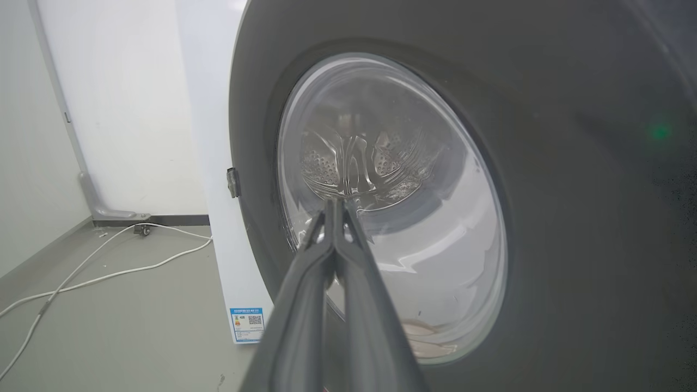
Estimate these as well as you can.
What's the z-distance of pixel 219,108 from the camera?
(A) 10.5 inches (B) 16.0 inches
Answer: B
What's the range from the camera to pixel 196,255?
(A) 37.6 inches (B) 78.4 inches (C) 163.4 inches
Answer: A
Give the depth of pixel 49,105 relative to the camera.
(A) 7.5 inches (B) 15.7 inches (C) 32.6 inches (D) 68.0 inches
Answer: C
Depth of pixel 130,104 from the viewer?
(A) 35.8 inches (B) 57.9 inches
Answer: A
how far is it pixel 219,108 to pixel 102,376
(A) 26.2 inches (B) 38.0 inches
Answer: A
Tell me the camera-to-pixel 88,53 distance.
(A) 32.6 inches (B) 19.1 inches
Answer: A
